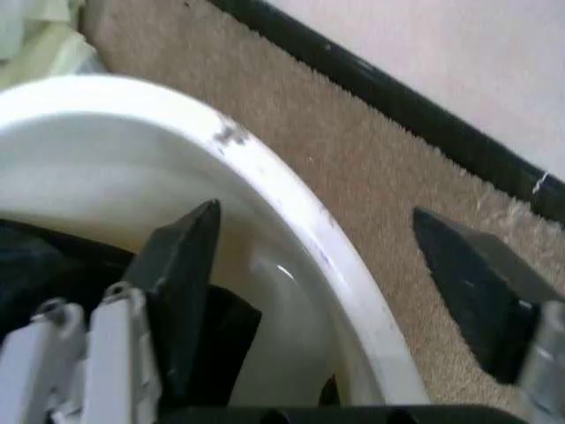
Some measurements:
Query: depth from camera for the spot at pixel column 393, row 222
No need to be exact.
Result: roughly 34 centimetres
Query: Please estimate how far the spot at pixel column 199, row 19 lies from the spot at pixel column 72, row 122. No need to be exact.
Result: roughly 34 centimetres
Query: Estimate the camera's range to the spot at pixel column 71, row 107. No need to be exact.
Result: roughly 11 centimetres
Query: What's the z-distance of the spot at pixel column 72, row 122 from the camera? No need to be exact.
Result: roughly 11 centimetres
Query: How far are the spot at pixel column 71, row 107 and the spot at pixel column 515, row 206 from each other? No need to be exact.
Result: roughly 40 centimetres
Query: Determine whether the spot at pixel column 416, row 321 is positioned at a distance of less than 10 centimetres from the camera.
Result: nope
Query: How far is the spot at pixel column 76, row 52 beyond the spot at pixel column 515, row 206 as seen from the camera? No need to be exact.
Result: roughly 8 centimetres
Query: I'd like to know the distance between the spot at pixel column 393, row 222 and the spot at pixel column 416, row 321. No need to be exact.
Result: roughly 9 centimetres
